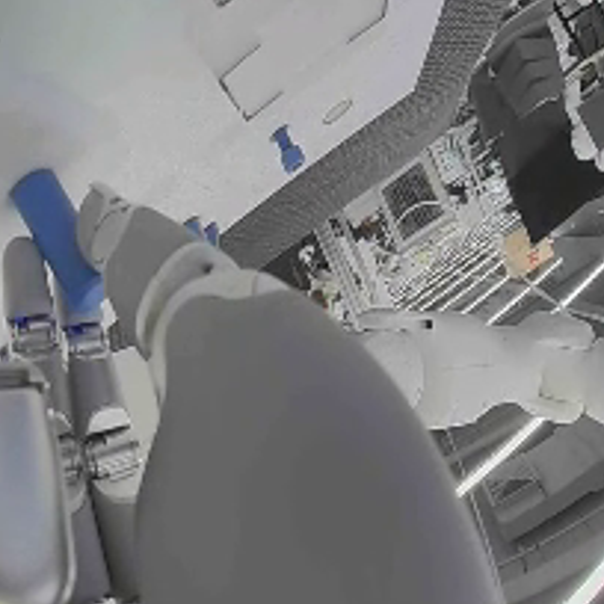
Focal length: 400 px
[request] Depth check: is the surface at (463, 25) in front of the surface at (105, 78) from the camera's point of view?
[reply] Nope
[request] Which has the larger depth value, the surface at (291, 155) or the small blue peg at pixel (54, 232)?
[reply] The surface at (291, 155)
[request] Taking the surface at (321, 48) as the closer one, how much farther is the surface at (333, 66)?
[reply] 2.6 centimeters
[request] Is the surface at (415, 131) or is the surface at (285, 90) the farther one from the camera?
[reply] The surface at (415, 131)
